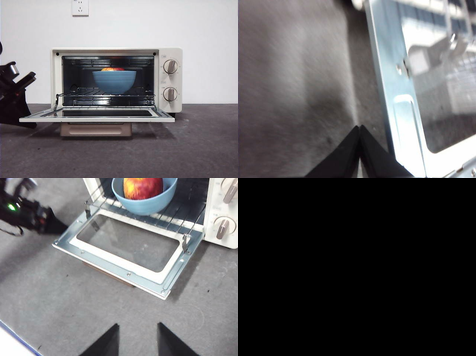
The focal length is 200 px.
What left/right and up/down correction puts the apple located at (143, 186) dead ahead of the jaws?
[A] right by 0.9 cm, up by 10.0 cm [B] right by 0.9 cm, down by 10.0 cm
A
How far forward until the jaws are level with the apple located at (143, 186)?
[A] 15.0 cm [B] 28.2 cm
B
